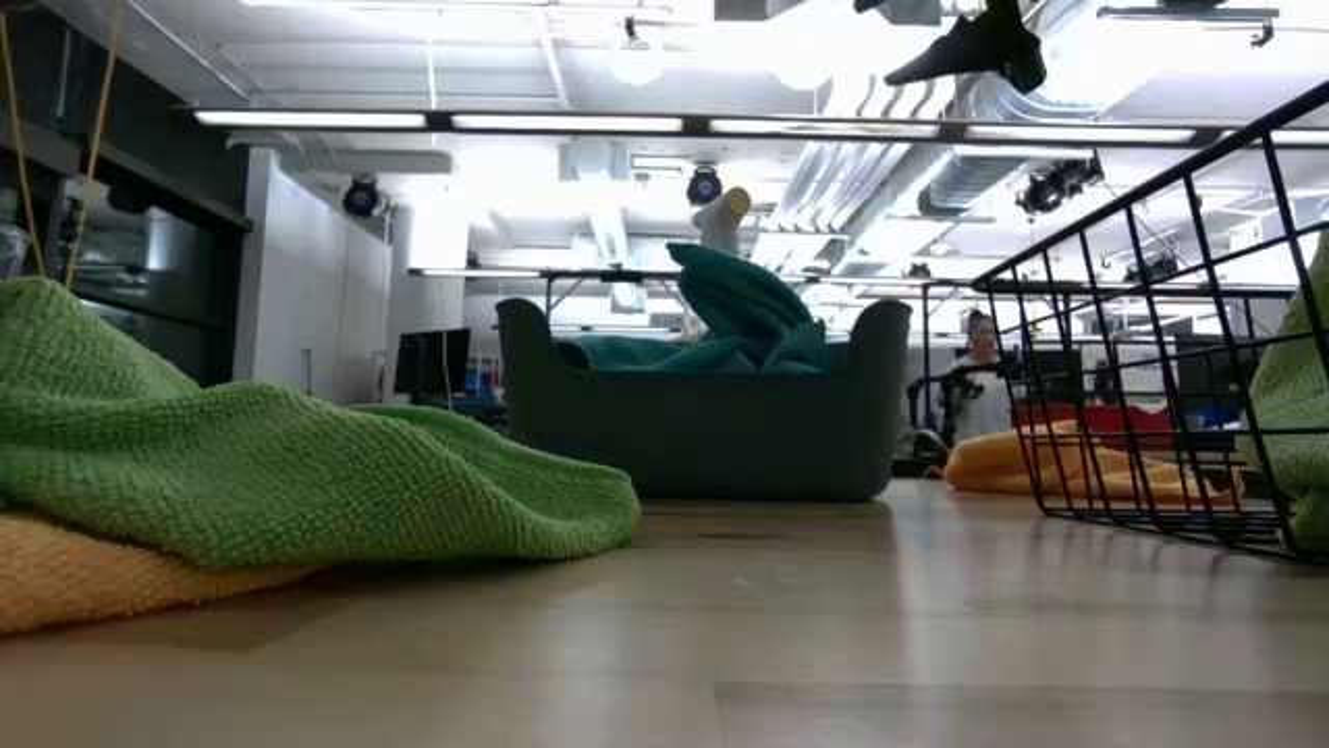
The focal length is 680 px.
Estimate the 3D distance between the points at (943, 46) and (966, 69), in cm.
2.4
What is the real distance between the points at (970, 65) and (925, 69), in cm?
3.0
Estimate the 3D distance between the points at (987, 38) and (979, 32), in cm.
1.2
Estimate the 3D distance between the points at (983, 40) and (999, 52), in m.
0.021
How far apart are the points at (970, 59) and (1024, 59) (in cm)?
3.7
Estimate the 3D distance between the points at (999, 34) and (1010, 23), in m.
0.011
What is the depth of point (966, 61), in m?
0.470
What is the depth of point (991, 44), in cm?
46.1
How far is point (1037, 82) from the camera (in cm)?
48.2
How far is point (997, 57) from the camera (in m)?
0.465
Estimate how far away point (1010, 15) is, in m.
0.470
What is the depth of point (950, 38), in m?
0.485
